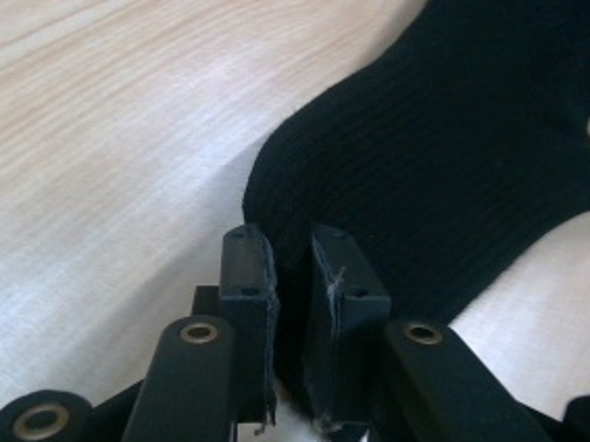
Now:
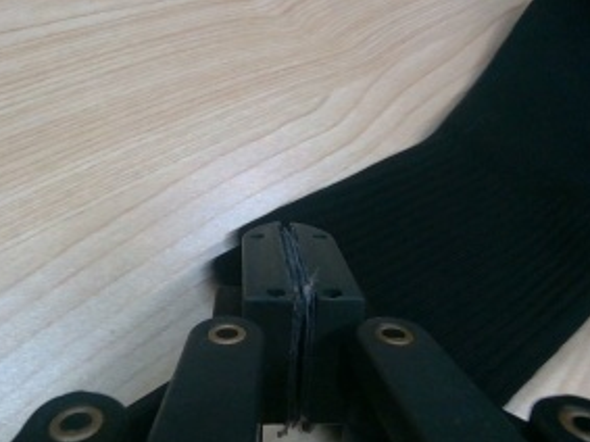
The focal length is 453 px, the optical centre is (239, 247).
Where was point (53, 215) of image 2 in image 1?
[94, 300]
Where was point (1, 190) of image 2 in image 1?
[28, 279]
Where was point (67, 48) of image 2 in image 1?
[55, 70]
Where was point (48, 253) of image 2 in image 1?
[101, 348]
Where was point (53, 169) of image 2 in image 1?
[79, 241]
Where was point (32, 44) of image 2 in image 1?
[12, 71]
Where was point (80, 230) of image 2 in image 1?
[128, 313]
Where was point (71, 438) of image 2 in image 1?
on the gripper
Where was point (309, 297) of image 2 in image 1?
on the gripper
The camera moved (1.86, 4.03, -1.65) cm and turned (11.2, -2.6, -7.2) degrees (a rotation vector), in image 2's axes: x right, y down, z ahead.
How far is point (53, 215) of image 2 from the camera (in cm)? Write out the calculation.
In image 1: (94, 300)
Lens distortion: small
Without the rotation = (94, 300) rotated by (-11.2, 2.6, 7.2) degrees = (100, 373)
Parallax in y = 373 - 215 = 158 px
Pixels from centre = 373 - 247 = 126 px
Depth = (focal length * move down - pixels from centre * move ahead) / parallax = (453 * 4.03 - 126 * (-1.65)) / 158 = (1825.59 - (-207.9)) / 158 = 2033.49 / 158 = 12.9 cm
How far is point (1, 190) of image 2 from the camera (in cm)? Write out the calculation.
In image 1: (28, 279)
Lens distortion: small
Without the rotation = (28, 279) rotated by (-11.2, 2.6, 7.2) degrees = (39, 342)
Parallax in y = 342 - 190 = 152 px
Pixels from centre = 342 - 247 = 95 px
Depth = (focal length * move down - pixels from centre * move ahead) / parallax = (453 * 4.03 - 95 * (-1.65)) / 152 = (1825.59 - (-156.75)) / 152 = 1982.34 / 152 = 13.0 cm
